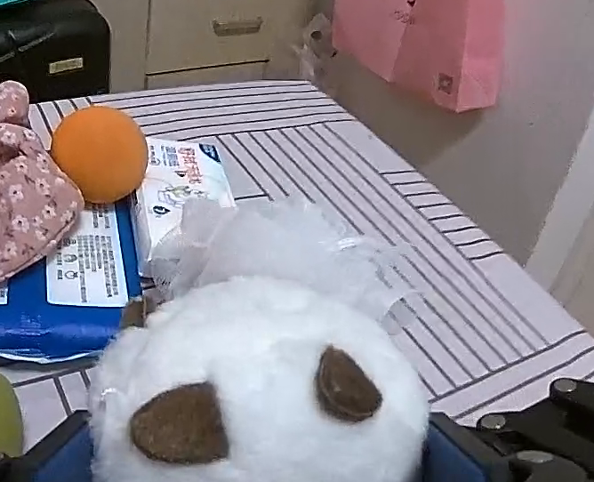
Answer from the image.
What is the depth value of point (415, 421), in centimeters? Answer in JSON. Answer: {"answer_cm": 13.4}
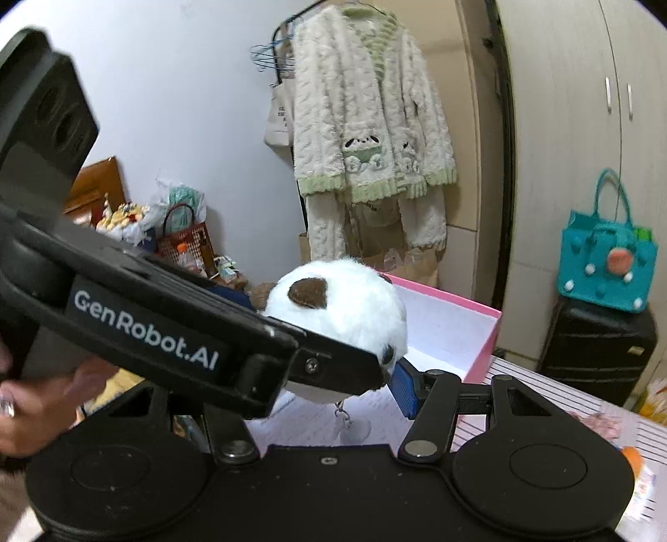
What is the depth value of point (275, 164), in centimeters? Answer in JSON. Answer: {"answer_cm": 138.3}
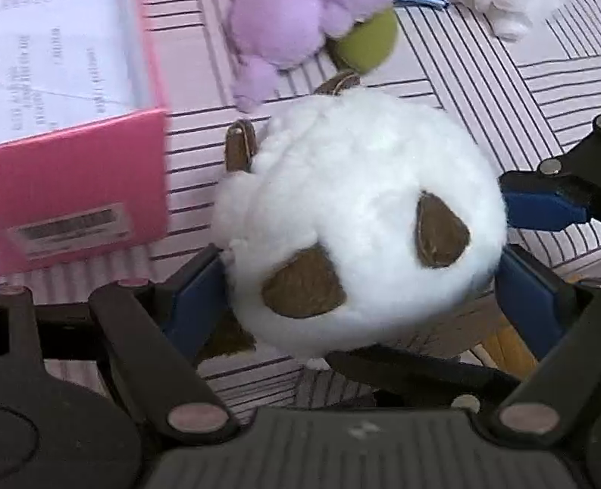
What is the depth value of point (311, 217), in centimeters? Answer in JSON. Answer: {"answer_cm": 13.5}
